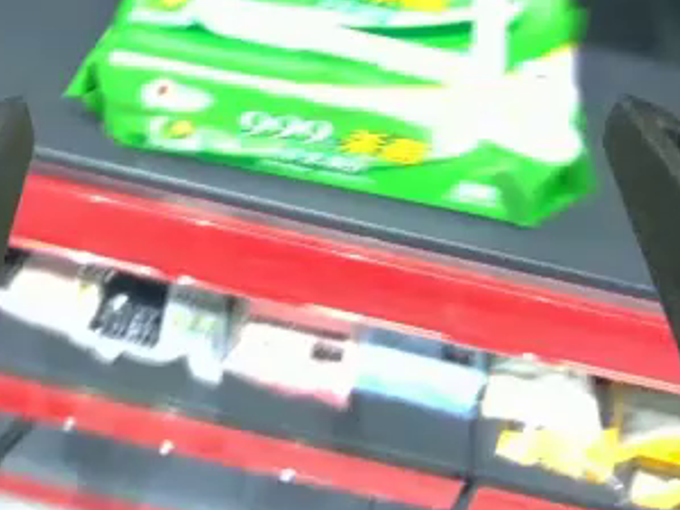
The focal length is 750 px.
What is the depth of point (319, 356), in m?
0.68
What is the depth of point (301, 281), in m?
0.31
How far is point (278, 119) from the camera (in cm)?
28.3
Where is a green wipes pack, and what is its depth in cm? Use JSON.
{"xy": [340, 46], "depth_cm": 27.3}
